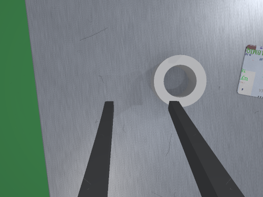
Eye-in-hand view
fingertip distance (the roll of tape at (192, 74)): 7.7 centimetres
